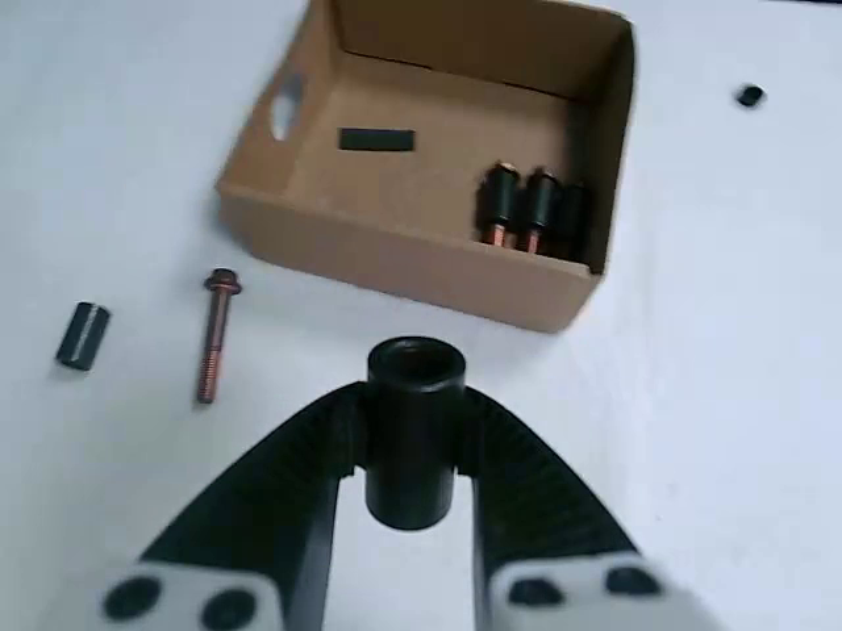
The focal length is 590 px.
How far apart are the loose bolt located at (217,335) and the loose black sleeve located at (83,335) in real space, point to point? Use a full sentence.
Answer: Between the loose bolt and the loose black sleeve, the distance is 6.8 centimetres.
What is the longest dimension of the loose black sleeve? Use a full sentence.
Answer: The true length of the loose black sleeve, not its pixel size, is 3.7 centimetres.
